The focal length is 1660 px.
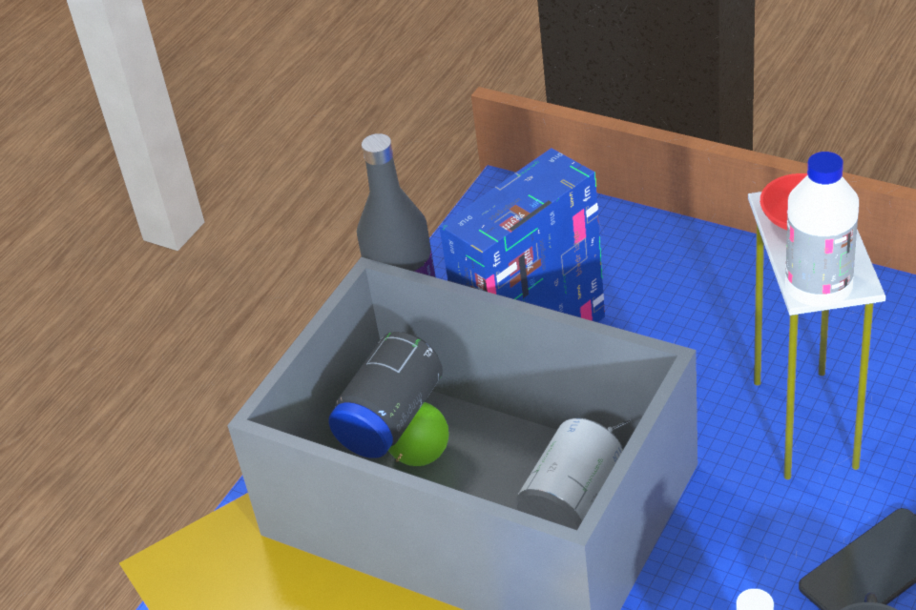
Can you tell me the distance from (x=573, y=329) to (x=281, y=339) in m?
1.573

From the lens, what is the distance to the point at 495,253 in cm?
169.6

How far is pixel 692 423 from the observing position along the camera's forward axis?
5.465 ft

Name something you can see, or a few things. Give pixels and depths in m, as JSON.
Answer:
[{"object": "box", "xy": [532, 239], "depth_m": 1.731}, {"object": "can", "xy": [570, 473], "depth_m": 1.638}]

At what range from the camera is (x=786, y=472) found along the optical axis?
5.550 feet

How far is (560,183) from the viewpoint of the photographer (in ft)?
5.725

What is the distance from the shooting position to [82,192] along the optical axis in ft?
11.687

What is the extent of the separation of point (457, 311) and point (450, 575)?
286 millimetres

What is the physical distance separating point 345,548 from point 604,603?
0.273 meters

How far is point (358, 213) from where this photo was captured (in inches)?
134.22

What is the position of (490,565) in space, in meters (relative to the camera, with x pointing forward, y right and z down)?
(1.547, 0.031, 0.244)

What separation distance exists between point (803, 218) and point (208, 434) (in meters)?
1.753

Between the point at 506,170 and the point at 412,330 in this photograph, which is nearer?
the point at 412,330

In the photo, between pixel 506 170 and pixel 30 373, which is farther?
pixel 30 373

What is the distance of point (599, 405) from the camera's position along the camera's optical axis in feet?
5.631

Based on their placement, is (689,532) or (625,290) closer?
(689,532)

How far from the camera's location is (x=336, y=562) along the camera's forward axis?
1.684 m

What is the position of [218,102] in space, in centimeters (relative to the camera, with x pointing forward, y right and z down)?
(374.7, -54.3, -45.9)
